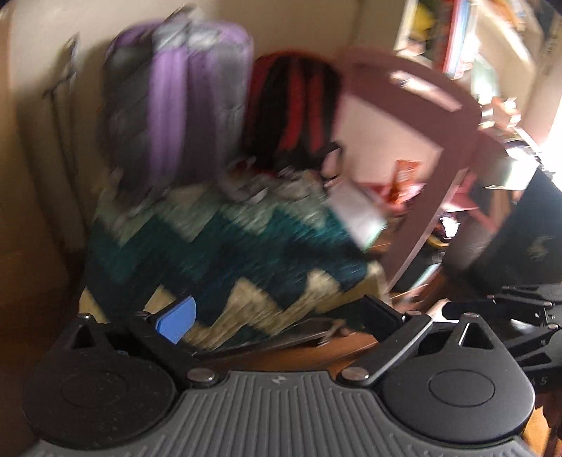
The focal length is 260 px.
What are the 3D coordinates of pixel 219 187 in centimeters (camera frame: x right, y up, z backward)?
(-12.5, 9.7, -53.9)

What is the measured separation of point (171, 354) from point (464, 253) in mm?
683

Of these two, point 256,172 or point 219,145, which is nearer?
point 219,145

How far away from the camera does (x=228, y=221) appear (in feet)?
1.861

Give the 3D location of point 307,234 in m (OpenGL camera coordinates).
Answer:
(0.065, -0.002, -0.582)

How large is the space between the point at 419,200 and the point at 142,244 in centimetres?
58.2

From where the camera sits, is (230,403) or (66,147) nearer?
(230,403)

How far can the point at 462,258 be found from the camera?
20.63 inches

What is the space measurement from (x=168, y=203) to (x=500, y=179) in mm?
713

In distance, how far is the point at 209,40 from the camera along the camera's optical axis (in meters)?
0.374

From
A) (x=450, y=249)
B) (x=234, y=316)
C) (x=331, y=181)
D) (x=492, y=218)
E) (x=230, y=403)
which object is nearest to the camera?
(x=230, y=403)

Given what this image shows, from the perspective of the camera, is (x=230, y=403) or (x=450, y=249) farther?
(x=450, y=249)

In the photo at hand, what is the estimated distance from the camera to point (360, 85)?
0.631 metres

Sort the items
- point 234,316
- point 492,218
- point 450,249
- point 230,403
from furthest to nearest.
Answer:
1. point 492,218
2. point 450,249
3. point 234,316
4. point 230,403

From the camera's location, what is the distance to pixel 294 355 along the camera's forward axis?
28.99 inches

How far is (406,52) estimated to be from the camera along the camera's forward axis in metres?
0.504

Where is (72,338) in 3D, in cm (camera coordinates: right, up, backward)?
(-7.2, -3.7, -6.5)

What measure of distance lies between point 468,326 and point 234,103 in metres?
0.558

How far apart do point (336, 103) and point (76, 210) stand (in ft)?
2.755

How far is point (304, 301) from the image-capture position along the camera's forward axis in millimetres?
492

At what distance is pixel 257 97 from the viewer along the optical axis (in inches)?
23.90

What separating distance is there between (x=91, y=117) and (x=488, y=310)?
813 millimetres

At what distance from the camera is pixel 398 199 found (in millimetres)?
974
